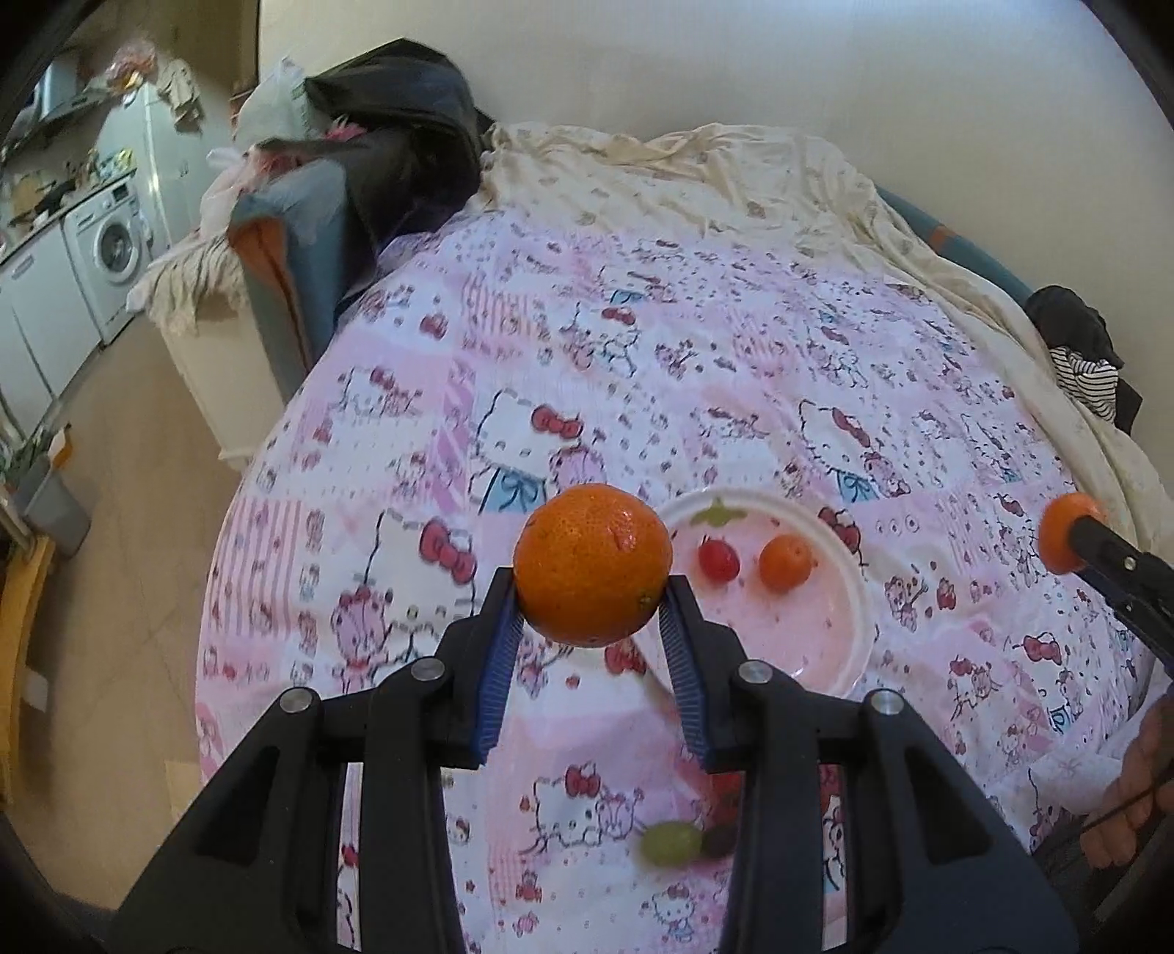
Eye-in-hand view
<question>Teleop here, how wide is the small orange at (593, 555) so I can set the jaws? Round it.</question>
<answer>0.04 m</answer>
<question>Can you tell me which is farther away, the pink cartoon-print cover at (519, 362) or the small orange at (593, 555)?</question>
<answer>the pink cartoon-print cover</answer>
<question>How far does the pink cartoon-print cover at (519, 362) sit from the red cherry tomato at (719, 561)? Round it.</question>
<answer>0.27 m</answer>
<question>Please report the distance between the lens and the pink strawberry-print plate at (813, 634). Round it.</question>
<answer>0.30 m</answer>
